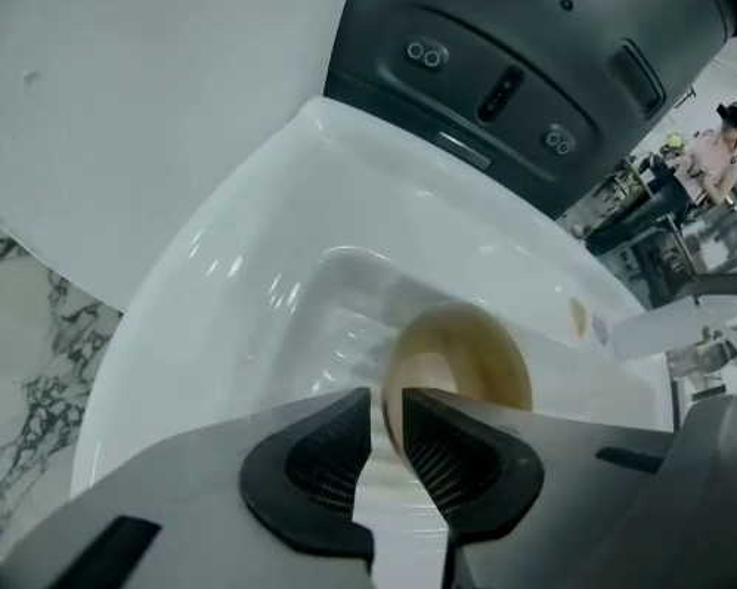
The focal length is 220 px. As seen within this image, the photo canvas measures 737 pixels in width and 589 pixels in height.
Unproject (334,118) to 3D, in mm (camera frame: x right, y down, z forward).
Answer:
(-27, -131, 140)

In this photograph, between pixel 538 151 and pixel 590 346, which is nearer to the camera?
pixel 590 346

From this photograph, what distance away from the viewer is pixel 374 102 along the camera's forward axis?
0.272m

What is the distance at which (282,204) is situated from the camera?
0.113 metres

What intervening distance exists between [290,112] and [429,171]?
0.114 m

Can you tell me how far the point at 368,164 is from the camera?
0.453 feet

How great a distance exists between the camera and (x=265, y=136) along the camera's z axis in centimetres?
12.3

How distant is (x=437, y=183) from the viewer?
15.3 cm

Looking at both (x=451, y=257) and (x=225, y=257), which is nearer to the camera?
(x=225, y=257)

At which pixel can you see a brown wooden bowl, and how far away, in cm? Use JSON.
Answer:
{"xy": [474, 355], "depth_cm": 14.2}

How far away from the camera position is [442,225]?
0.147 meters

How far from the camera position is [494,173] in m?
0.310

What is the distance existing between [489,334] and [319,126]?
0.189 m

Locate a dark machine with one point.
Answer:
[525, 39]

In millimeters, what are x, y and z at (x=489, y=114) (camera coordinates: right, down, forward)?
(168, -254, 236)

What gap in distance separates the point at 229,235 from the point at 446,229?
0.436ft

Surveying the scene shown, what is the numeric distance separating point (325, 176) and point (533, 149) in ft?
1.112

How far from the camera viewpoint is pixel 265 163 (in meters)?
0.115
